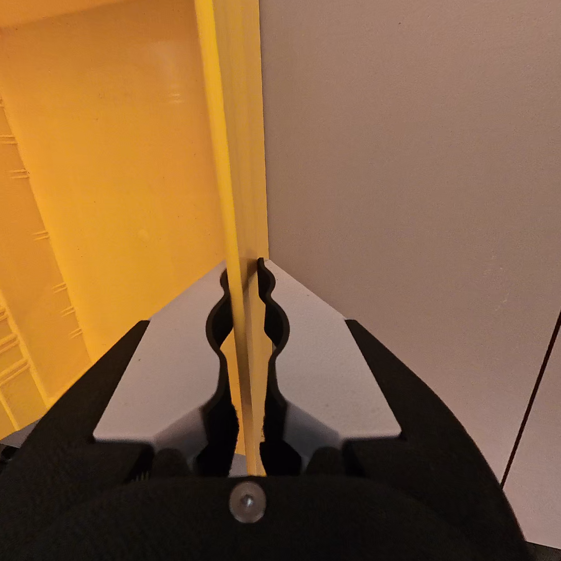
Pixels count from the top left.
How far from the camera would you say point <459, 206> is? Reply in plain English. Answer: The depth is 17.9cm.
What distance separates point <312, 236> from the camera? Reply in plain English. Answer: 20.1cm or so.
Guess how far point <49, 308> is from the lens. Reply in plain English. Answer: Approximately 23.2cm.
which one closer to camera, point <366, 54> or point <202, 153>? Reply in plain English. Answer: point <366, 54>
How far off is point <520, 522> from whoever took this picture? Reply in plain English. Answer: Point <520, 522> sits about 29.6cm away.
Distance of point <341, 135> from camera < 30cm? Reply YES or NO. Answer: YES
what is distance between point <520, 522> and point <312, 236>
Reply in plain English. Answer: approx 32.9cm
